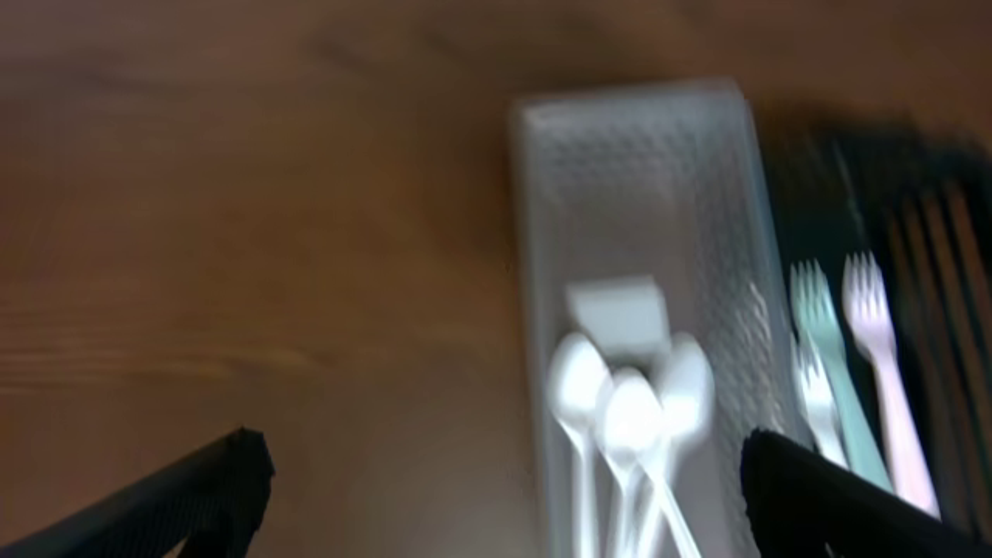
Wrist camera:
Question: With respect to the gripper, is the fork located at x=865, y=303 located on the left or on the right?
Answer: Looks like right.

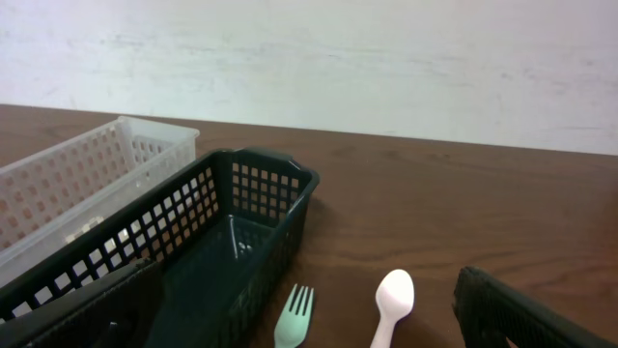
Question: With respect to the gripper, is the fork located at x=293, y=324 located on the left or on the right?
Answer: Looks like left.

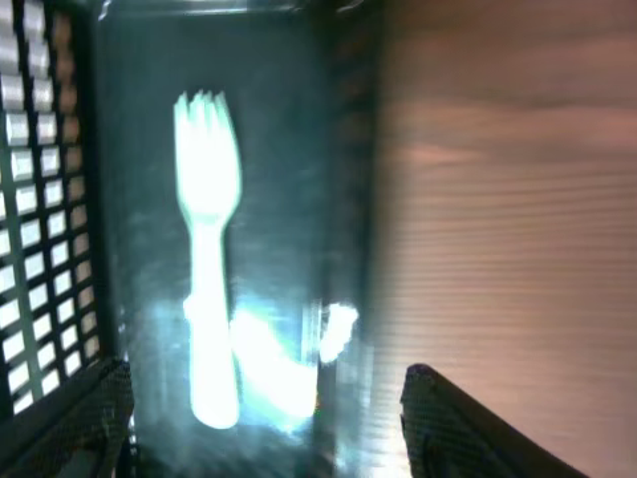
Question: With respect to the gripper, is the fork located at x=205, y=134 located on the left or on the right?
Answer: Looks like left.

